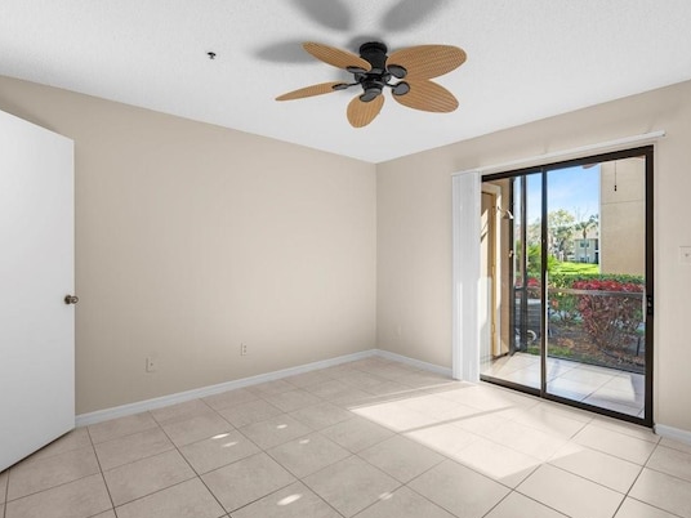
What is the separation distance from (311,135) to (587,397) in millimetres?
3609

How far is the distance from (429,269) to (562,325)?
144 centimetres

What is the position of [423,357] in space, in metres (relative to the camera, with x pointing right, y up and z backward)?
(0.92, -1.16, -4.42)

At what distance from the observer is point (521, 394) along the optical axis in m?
3.59

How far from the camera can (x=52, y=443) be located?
2.65m

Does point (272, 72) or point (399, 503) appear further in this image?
point (272, 72)

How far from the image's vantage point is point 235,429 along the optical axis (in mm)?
2879

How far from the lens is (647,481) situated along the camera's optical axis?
2.19 meters

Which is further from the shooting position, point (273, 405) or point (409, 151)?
point (409, 151)

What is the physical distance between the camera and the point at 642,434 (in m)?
2.76

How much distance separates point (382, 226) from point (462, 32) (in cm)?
298

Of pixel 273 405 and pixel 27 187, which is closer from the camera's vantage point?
pixel 27 187

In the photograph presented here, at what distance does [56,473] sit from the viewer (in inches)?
91.1

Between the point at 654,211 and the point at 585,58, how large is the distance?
1.30m

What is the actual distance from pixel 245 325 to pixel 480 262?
2516 mm

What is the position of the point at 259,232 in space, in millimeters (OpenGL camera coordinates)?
(-888, 276, -3899)

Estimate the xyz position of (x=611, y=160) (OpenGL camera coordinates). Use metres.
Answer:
(2.22, 0.82, -3.09)

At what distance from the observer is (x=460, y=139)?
397 centimetres

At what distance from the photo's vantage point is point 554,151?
10.8ft

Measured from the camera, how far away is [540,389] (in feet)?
11.5

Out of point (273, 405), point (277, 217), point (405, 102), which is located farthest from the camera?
point (277, 217)

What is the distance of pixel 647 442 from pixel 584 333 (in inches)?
44.8

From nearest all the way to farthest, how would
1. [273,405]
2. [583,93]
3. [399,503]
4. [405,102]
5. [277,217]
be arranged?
[399,503] → [405,102] → [583,93] → [273,405] → [277,217]
